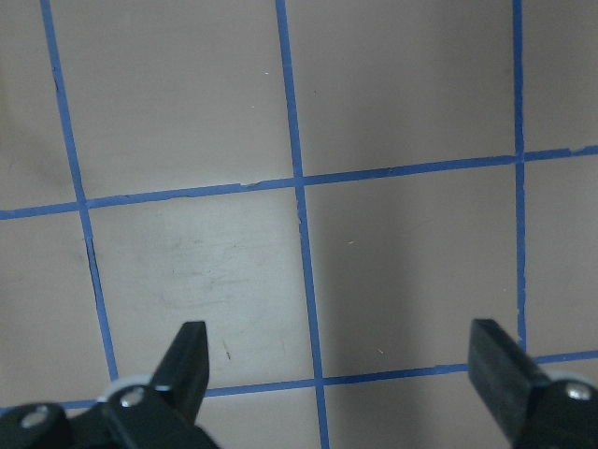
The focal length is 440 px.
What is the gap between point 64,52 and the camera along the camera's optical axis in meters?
0.453

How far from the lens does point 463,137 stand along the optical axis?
1.537 feet

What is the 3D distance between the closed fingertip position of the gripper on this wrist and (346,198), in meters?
0.328

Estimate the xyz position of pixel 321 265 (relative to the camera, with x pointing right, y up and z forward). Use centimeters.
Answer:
(1.7, -4.7, 49.2)

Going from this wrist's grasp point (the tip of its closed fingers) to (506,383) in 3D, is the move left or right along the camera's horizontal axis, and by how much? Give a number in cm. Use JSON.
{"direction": "right", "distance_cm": 4.2}

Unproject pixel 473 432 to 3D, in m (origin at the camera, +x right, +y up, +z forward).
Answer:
(0.201, -0.253, 0.526)

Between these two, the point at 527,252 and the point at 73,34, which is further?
the point at 527,252

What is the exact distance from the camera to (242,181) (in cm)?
47.6

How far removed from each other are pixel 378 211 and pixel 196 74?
0.243 metres

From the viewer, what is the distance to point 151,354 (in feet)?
1.670

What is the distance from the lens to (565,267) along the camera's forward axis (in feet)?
1.617

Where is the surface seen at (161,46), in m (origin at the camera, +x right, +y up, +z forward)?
(-0.151, 0.183, 0.453)

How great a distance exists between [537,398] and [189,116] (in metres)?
0.432

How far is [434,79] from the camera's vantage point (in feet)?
1.505

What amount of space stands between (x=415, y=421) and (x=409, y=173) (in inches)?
11.66

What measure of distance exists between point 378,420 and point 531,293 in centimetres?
23.2

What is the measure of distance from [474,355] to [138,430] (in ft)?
0.336

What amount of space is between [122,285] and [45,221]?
0.110 m

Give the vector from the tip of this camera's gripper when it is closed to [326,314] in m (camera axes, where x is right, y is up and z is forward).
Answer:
(0.011, -0.066, 0.342)

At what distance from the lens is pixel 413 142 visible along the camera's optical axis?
0.469 meters

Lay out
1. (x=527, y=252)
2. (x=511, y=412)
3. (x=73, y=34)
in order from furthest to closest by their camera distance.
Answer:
(x=527, y=252) > (x=73, y=34) > (x=511, y=412)

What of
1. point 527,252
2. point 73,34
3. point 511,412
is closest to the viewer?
point 511,412

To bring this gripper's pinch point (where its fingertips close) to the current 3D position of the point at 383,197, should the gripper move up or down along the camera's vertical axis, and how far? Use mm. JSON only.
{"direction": "up", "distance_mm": 66}

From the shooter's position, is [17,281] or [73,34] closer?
[73,34]

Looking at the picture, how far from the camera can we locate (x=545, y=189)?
478 mm

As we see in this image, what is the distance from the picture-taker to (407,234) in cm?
48.6
